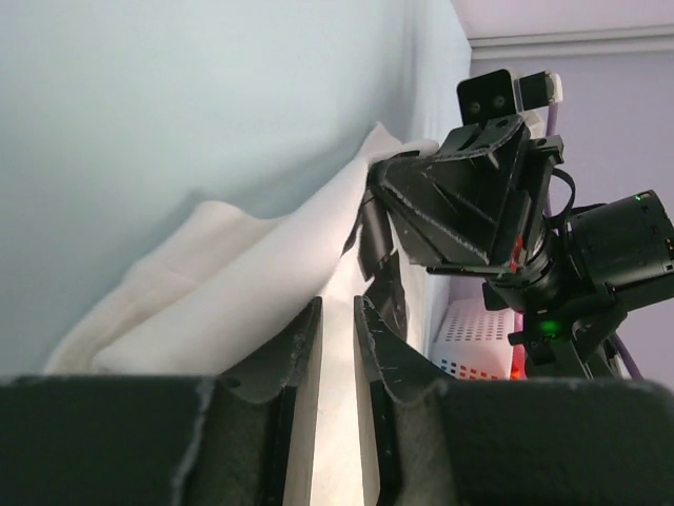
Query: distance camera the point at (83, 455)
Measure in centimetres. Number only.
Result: 3.0
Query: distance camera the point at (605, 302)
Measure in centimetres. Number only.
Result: 28.0
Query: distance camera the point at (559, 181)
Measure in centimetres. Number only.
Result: 66.6
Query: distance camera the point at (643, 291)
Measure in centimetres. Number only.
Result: 27.1
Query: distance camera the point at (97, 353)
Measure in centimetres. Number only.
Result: 8.4
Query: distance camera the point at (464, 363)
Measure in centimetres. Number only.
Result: 55.6
